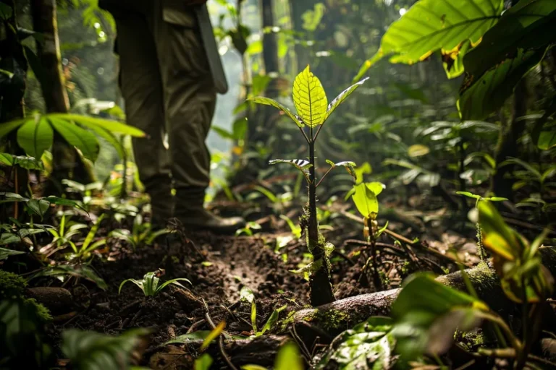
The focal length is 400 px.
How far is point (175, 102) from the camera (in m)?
1.448
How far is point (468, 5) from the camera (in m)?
1.042
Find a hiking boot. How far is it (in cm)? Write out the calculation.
Location: (202, 215)
Edges: (176, 200), (235, 230)
Span in the image = √((235 − 176)² + (230 − 200)²) = 66 px
Physical span ≈ 25.8 cm
Depth = focal length × physical span ÷ span in the image = 400 × 25.8 ÷ 66 = 156.4 cm
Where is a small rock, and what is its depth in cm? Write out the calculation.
Location: (53, 298)
Edges: (27, 289), (73, 306)
Span in the image = √((73 − 27)² + (306 − 289)²) = 49 px
Physical span ≈ 10.7 cm
Depth = focal length × physical span ÷ span in the image = 400 × 10.7 ÷ 49 = 87.3 cm
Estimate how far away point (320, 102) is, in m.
0.786
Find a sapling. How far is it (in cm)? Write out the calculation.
Location: (310, 131)
Edges: (308, 66), (319, 304)
Span in the image = √((319 − 308)² + (304 − 66)²) = 238 px
Physical span ≈ 48.4 cm
Depth = focal length × physical span ÷ span in the image = 400 × 48.4 ÷ 238 = 81.3 cm
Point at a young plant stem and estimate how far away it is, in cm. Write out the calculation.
Location: (314, 243)
Edges: (311, 127), (320, 305)
Span in the image = √((320 − 311)² + (305 − 127)²) = 178 px
Physical span ≈ 37.0 cm
Depth = focal length × physical span ÷ span in the image = 400 × 37.0 ÷ 178 = 83.1 cm
